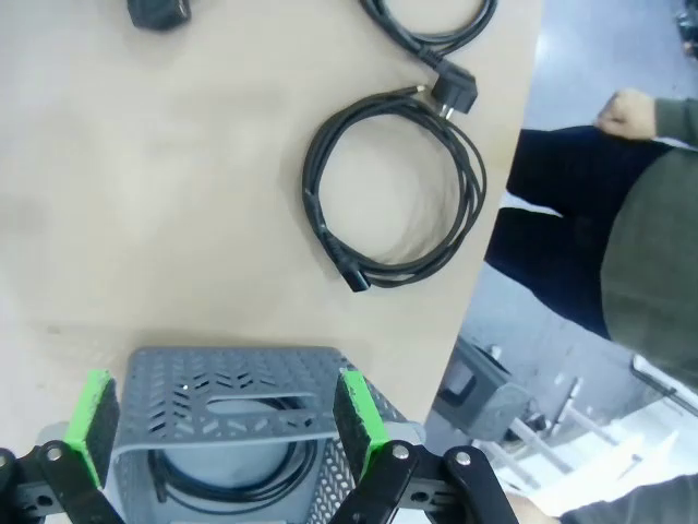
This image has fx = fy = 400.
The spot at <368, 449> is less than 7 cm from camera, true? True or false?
false
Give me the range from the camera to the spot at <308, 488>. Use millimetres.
I'd estimate 417 mm.
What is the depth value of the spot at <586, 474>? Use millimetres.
Roughly 941 mm.
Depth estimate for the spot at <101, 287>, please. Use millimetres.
Around 264 mm.
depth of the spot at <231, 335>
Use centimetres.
Roughly 32 cm.
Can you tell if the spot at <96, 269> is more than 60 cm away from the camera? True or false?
false
